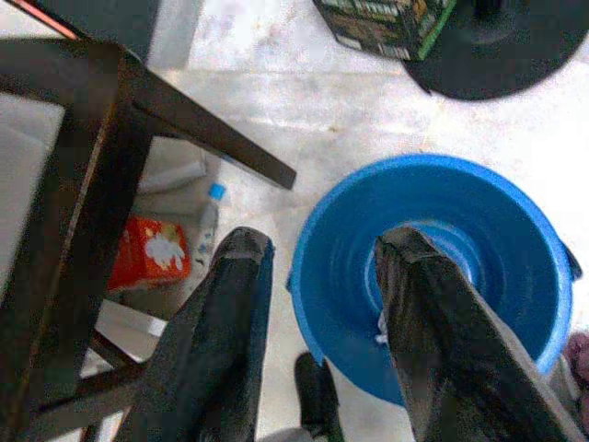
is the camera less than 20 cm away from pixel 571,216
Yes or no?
No
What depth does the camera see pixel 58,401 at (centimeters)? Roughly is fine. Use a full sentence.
The camera sees pixel 58,401 at a depth of 37 cm.
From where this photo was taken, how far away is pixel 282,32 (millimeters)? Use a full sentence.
Pixel 282,32 sits 746 mm from the camera.
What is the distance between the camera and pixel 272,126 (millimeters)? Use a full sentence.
Measured from the camera, pixel 272,126 is 733 mm away.
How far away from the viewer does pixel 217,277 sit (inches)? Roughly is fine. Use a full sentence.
Seen from the camera, pixel 217,277 lies at a depth of 3 in.
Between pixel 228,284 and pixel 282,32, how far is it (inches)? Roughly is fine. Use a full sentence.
The vector from pixel 282,32 to pixel 228,284 has a length of 31 in.
